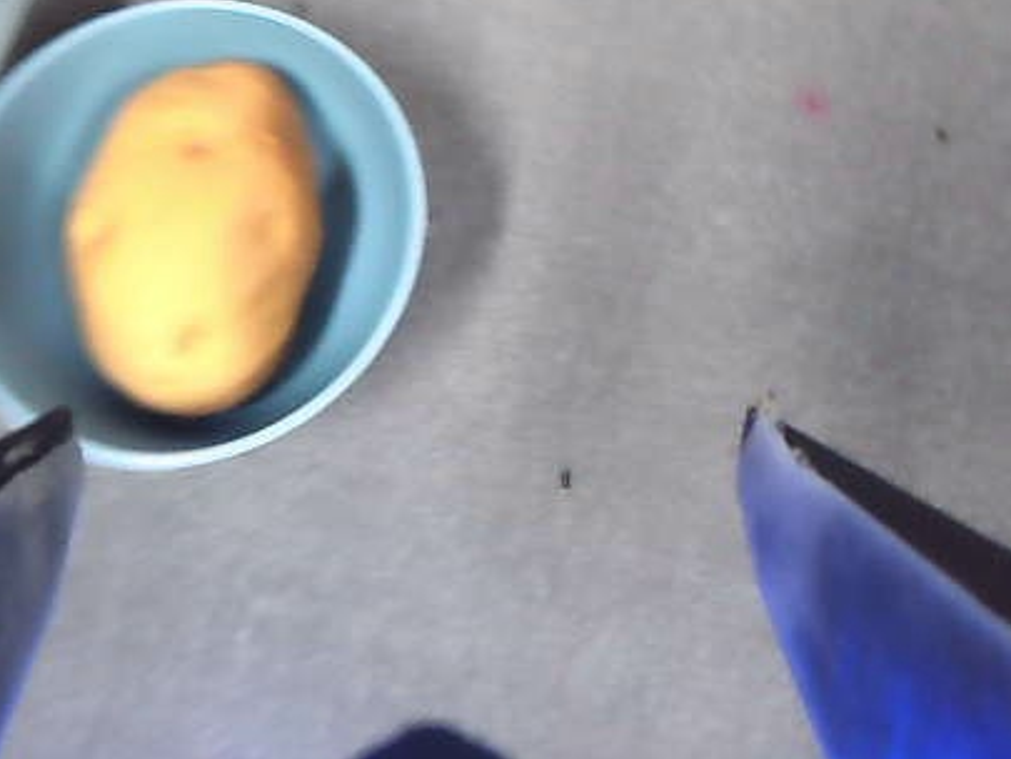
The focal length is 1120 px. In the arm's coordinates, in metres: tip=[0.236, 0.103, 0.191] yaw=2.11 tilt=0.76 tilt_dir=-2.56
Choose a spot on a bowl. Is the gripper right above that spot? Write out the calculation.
Bowl: at (380, 210)
Spot straight below the gripper: (432, 571)
Offset right in the image ≈ -0.014 m
Offset up in the image ≈ 0.091 m
Image right, in the arm's axes = (cos(yaw), sin(yaw)) = (cos(2.11), sin(2.11)) = (-0.513, 0.858)
Image up, in the arm's axes = (-sin(yaw), cos(yaw)) = (-0.858, -0.513)
Move = offset right × image right + offset up × image up = -0.014 × (-0.513, 0.858) + 0.091 × (-0.858, -0.513) = (-0.071, -0.059) m
New position = tip + move = (0.236, 0.103) + (-0.071, -0.059) = (0.165, 0.044) m
Length of the move = √((-0.071)² + (-0.059)²) = 0.092 m
Lined up (within 0.02 m)? 0.092 ≥ 0.02, so no
